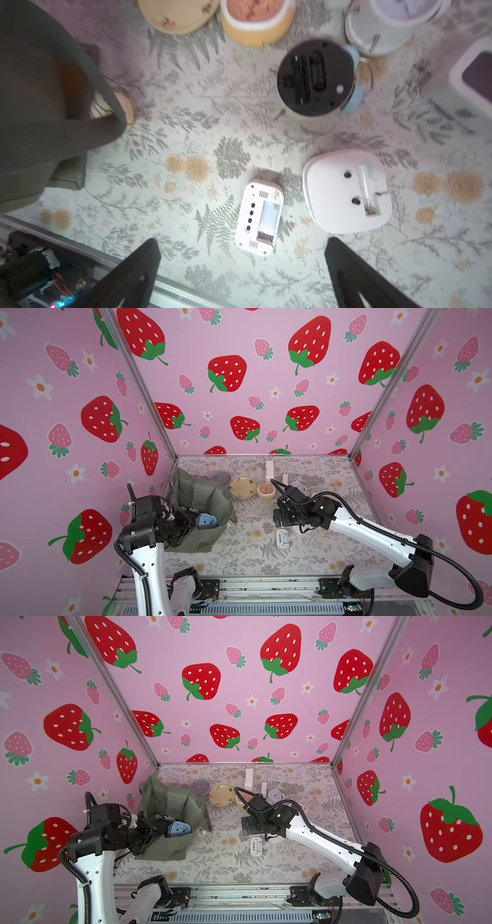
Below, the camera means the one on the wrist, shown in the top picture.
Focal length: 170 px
Q1. image from the wrist: is it up or down to get on the yellow plate at [175, 13]
a: up
b: down
A1. a

Q2. image from the wrist: is it up or down to get on the pink-filled bowl at [255, 21]
a: up
b: down
A2. a

Q3. image from the wrist: is it up or down to get on the black-backed clock at [315, 80]
a: down
b: up
A3. b

Q4. Quick check: fingertips to the black-backed clock at [315, 80], along the approach axis, how far?
a: 15.2 cm
b: 10.1 cm
A4. a

Q5. What's the remaining forward stroke to the slim white clock at [259, 218]?
a: 4.5 cm
b: 17.2 cm
c: 11.0 cm
d: 7.1 cm
A5. c

Q6. What's the left-right separation from the fingertips to the pink-filled bowl at [255, 21], in centimeters?
A6. 1.5 cm right

Q7. Is the target, the black-backed clock at [315, 80], left or right of where the fingers are?
a: right
b: left
A7. a

